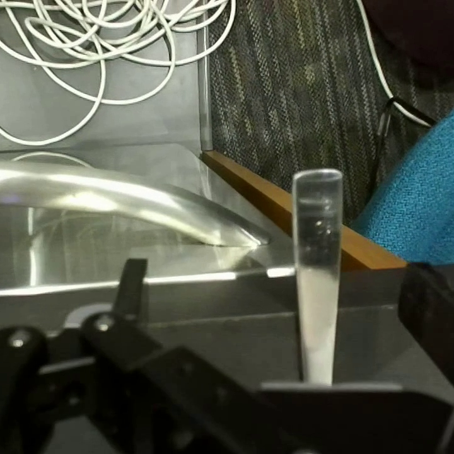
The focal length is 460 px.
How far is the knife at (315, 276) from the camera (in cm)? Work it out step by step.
Physical span ≈ 1.6 cm
Edges: (296, 277), (339, 276)
Span in pixels = sqrt((339 - 296)^2 + (277 - 276)^2) = 43 px
Distance = focal length * physical span / span in pixels = 460 * 1.6 / 43 = 17.1 cm
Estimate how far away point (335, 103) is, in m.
1.045
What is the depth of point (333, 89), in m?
1.037
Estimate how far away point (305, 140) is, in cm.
105.5
